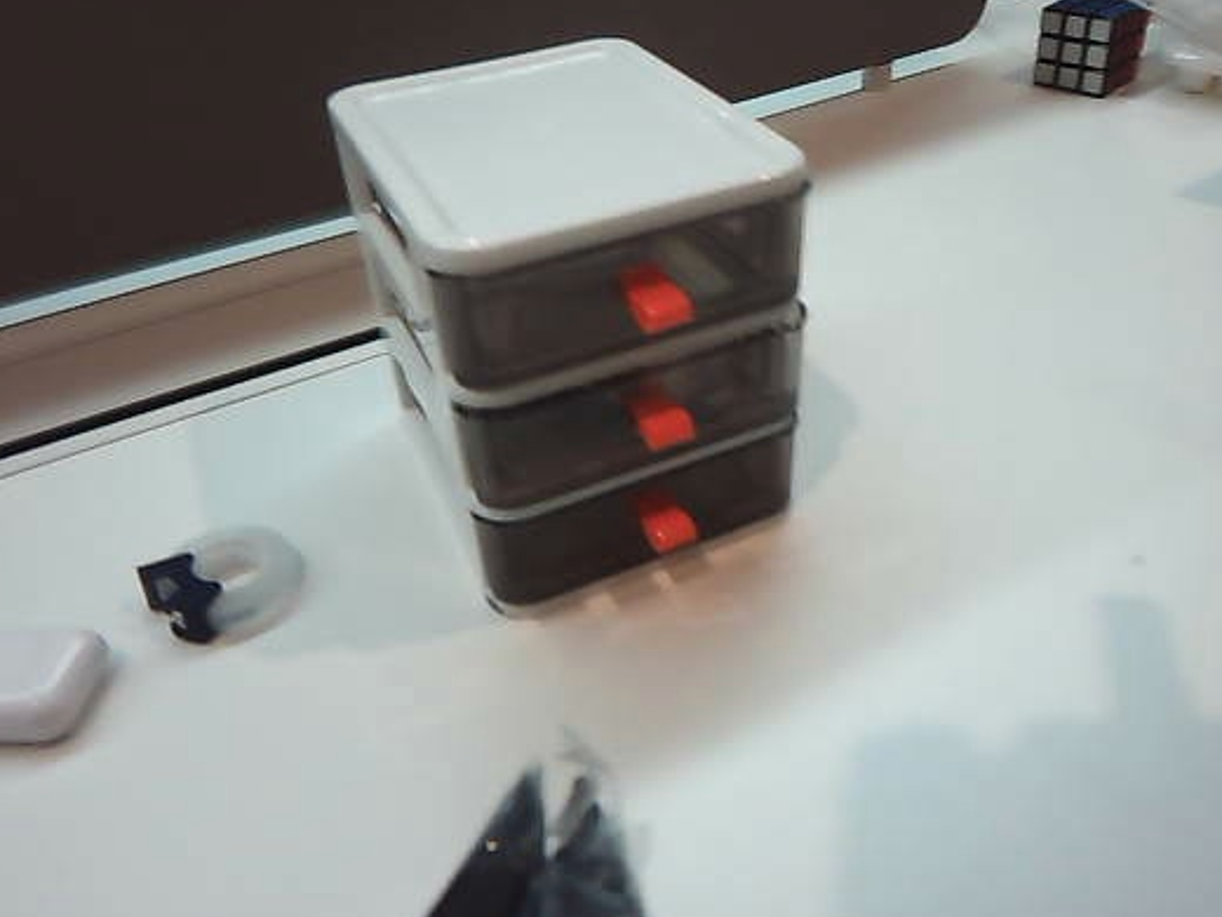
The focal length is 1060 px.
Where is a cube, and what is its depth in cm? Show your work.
Position in the image: (1086, 38)
Edges: (1040, 34), (1142, 51)
Span in pixels = sqrt((1142 - 1040)**2 + (51 - 34)**2) = 103 px
Physical span ~ 7.6 cm
Distance from the camera = focal length * physical span / span in pixels = 1060 * 7.6 / 103 = 78.2 cm
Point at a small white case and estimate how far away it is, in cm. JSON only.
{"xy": [17, 685], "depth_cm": 36.2}
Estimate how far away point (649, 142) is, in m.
0.374
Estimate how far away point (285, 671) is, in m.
0.390
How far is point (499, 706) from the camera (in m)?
0.372
